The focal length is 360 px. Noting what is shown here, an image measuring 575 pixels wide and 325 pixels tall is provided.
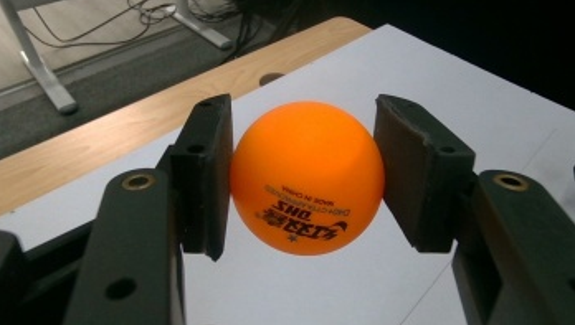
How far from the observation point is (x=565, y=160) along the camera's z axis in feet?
1.387

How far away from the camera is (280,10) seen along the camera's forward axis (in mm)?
1899

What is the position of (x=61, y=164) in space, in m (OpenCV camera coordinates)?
(-0.252, 0.002, 0.394)

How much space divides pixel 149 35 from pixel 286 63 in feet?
5.303

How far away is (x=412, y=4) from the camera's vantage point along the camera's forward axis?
1354 millimetres

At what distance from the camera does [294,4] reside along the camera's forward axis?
5.257ft

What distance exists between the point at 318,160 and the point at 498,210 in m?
0.042

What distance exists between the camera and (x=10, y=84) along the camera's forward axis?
1.522 meters

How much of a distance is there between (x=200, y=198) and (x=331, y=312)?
0.234 m

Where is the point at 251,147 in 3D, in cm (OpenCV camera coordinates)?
(-1.0, -0.4, 10.0)

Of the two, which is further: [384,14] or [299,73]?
[384,14]

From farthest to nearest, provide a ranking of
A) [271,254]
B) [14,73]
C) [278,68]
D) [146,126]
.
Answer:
1. [14,73]
2. [278,68]
3. [146,126]
4. [271,254]

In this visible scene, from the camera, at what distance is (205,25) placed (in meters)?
1.932

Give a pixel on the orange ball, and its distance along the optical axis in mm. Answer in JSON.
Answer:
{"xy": [308, 174], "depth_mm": 93}

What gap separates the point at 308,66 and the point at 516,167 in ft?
0.969

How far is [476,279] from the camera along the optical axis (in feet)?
0.251

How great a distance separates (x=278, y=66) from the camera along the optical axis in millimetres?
558

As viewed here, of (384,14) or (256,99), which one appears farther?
(384,14)
